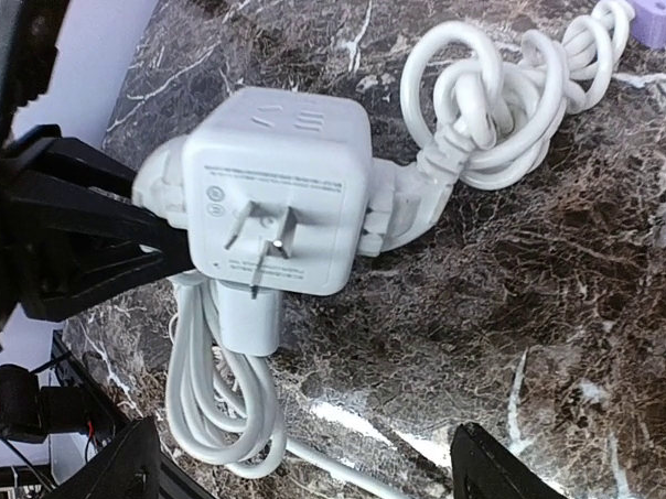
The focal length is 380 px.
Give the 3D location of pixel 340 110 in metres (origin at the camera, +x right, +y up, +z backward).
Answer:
(0.003, 0.048, -0.125)

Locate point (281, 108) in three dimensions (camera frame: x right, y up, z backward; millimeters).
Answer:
(-17, 47, -119)

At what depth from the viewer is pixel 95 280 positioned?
13.4 centimetres

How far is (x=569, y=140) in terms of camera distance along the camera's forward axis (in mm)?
162

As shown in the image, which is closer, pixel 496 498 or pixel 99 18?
pixel 496 498

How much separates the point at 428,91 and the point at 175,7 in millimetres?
495

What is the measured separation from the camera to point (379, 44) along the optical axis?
239 mm

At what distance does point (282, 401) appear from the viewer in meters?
0.23

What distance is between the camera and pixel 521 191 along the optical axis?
0.567 ft

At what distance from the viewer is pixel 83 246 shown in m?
0.14

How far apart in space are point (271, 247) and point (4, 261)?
0.11 meters

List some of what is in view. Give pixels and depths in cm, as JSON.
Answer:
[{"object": "plug", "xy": [250, 316], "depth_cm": 14.1}, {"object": "socket", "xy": [278, 156], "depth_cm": 10.1}, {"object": "round white stub", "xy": [149, 187], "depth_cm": 12.0}]

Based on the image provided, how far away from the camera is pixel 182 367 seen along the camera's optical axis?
5.96 inches

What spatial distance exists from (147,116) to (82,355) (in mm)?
339

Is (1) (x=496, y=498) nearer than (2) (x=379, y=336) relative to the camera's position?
Yes

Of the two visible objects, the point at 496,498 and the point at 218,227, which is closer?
the point at 496,498

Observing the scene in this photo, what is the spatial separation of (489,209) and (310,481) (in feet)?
0.63

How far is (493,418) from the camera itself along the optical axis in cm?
16.0
